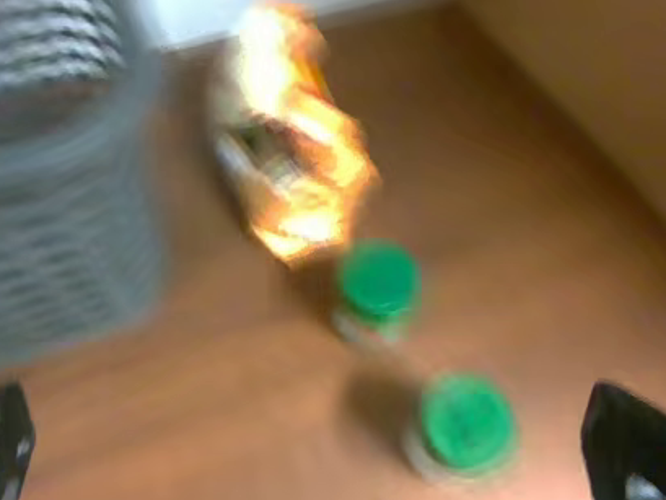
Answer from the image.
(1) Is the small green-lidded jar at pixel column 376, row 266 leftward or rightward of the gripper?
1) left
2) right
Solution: 2)
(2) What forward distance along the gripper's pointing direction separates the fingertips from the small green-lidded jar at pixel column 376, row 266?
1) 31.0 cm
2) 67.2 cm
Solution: 1)
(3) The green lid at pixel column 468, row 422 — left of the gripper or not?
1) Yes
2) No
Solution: 2)
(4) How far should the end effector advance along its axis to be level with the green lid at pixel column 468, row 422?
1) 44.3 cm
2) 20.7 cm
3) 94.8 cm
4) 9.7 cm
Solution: 2)
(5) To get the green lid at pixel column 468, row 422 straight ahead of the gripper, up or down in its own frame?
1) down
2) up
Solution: 1)
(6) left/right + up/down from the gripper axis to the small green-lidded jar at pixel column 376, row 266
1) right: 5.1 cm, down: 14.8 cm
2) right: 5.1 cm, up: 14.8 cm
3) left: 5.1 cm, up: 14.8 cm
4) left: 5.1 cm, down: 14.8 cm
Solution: 1)
